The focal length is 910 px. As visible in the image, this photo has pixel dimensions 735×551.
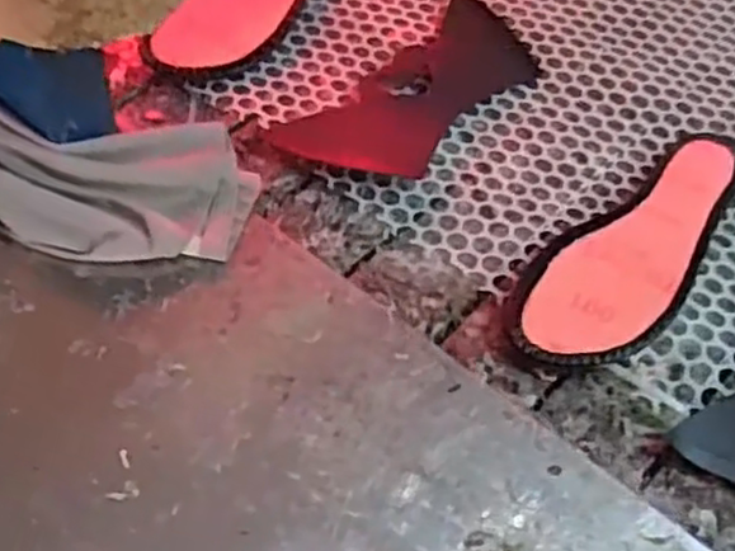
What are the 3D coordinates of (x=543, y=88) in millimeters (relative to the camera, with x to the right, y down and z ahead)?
(123, -130, 643)

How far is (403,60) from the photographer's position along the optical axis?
2.110ft

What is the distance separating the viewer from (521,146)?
1.984ft

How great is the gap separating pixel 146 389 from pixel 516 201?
0.263m

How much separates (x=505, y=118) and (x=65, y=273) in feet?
1.012

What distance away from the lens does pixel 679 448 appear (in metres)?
0.482

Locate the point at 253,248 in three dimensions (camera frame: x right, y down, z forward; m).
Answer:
(-0.063, -0.015, 0.497)

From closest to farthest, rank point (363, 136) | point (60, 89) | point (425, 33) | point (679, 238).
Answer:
point (60, 89), point (679, 238), point (363, 136), point (425, 33)

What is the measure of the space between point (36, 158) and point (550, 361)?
0.304m

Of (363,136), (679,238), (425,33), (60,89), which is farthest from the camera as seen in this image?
(425,33)

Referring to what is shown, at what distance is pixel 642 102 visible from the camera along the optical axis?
2.103 feet

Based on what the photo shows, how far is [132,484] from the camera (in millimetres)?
408

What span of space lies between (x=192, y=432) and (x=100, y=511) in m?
0.055

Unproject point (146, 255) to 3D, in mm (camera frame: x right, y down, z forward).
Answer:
(-118, -11, 484)

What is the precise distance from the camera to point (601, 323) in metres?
0.509

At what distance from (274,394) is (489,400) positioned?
0.352ft

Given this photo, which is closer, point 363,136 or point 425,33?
point 363,136

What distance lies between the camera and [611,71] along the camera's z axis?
65.8 centimetres

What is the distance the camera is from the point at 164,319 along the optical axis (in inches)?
18.32

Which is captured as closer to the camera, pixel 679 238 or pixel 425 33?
pixel 679 238

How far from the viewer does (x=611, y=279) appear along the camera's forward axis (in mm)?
525

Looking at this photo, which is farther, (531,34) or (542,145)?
(531,34)

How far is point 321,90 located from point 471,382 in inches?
9.87
